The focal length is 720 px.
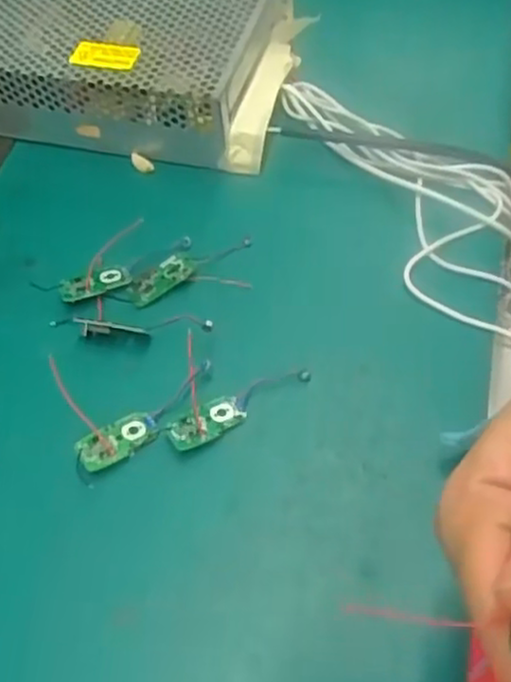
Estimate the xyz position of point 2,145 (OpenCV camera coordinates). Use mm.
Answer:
(-163, -125, 464)

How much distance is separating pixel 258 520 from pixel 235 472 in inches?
0.97

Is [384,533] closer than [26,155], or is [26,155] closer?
[384,533]

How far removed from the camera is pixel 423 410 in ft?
1.11

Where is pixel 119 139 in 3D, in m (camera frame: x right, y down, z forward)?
(-0.083, -0.122, 0.441)

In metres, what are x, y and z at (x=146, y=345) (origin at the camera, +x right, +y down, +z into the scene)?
(-0.055, 0.003, 0.364)

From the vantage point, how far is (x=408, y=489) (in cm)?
31.4

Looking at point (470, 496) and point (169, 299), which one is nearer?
point (470, 496)

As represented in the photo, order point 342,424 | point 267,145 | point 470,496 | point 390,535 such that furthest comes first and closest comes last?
point 267,145
point 342,424
point 390,535
point 470,496

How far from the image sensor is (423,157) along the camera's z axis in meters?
0.41

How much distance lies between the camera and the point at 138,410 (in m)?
0.35

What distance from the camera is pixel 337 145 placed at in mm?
422

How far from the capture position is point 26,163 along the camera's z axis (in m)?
0.45

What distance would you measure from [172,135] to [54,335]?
0.14m

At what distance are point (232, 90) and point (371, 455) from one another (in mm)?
222

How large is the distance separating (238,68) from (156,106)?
5.3cm

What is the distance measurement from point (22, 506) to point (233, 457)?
97 mm

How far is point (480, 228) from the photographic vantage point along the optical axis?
0.39m

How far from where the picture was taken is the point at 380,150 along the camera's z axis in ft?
1.37

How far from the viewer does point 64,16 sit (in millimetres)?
449

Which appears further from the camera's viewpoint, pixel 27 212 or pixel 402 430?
pixel 27 212

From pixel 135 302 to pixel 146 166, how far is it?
0.10 m

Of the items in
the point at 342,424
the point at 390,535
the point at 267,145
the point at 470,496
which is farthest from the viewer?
the point at 267,145
